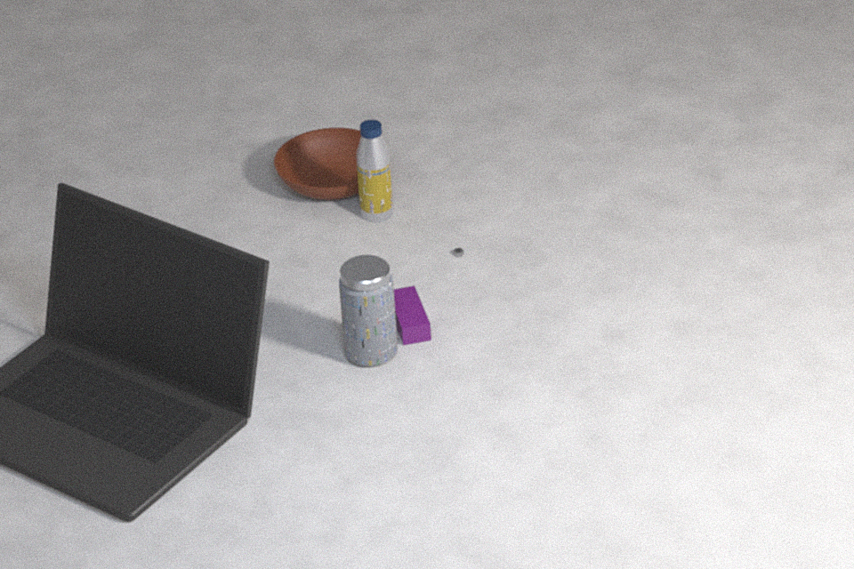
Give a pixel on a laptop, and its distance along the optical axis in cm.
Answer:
(132, 356), 329.3 cm

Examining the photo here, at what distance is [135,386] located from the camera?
3.27 meters

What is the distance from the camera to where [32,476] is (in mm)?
3139

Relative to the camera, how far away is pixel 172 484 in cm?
311.2

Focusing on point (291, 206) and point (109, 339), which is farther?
point (291, 206)

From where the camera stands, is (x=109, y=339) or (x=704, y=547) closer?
(x=704, y=547)

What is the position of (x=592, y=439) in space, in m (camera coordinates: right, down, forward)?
(0.203, 0.191, 3.155)

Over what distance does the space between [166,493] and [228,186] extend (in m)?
0.68

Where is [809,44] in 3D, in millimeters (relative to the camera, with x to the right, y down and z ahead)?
(585, -367, 3913)

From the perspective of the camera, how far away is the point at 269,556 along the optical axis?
3.01 m

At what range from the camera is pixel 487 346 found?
10.900 ft

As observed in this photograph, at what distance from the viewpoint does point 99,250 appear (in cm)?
328.5

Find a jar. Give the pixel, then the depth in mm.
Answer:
(367, 310), 3240 mm

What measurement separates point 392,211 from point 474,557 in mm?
736

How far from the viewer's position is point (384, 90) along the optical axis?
3.86 meters

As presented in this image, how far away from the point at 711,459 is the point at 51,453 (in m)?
0.81

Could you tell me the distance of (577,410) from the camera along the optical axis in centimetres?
320.4

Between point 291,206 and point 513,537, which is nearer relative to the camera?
point 513,537

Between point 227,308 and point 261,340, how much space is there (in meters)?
0.18
